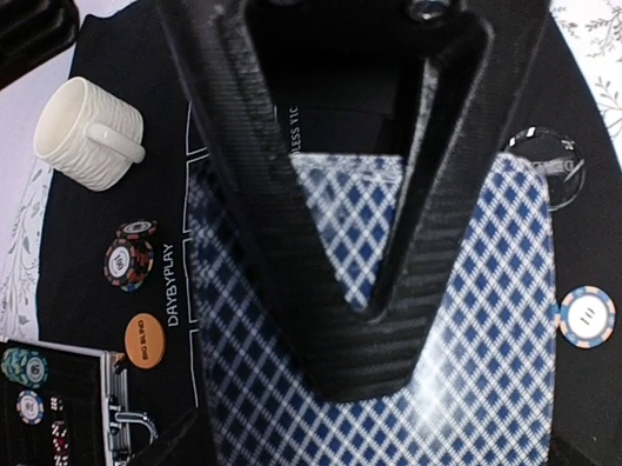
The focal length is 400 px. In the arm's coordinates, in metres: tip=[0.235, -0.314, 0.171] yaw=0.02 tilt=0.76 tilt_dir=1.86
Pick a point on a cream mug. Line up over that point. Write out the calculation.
Cream mug: at (88, 131)
Spot straight below the gripper: (360, 432)
Offset right in the picture ≈ -0.275 m
Offset up in the picture ≈ 0.194 m
Picture right, in the arm's axes = (cos(yaw), sin(yaw)) = (cos(0.02), sin(0.02)) = (1.000, 0.020)
Picture up, in the arm's axes = (-sin(yaw), cos(yaw)) = (-0.020, 1.000)
Move = offset right × picture right + offset up × picture up = -0.275 × (1.000, 0.020) + 0.194 × (-0.020, 1.000) = (-0.279, 0.189) m
New position = tip + move = (0.235, -0.314) + (-0.279, 0.189) = (-0.044, -0.125) m
Distance to move = √((-0.279)² + 0.189²) = 0.337 m
Lined up before the move (within 0.02 m)? 0.337 ≥ 0.02, so no
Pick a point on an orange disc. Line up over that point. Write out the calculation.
Orange disc: at (144, 337)
Spot straight below the gripper: (360, 432)
Offset right in the picture ≈ -0.235 m
Offset up in the picture ≈ 0.020 m
Picture right, in the arm's axes = (cos(yaw), sin(yaw)) = (cos(0.02), sin(0.02)) = (1.000, 0.020)
Picture up, in the arm's axes = (-sin(yaw), cos(yaw)) = (-0.020, 1.000)
Move = offset right × picture right + offset up × picture up = -0.235 × (1.000, 0.020) + 0.020 × (-0.020, 1.000) = (-0.235, 0.015) m
New position = tip + move = (0.235, -0.314) + (-0.235, 0.015) = (0.000, -0.299) m
Distance to move = √((-0.235)² + 0.015²) = 0.235 m
Lined up before the move (within 0.02 m)? 0.235 ≥ 0.02, so no
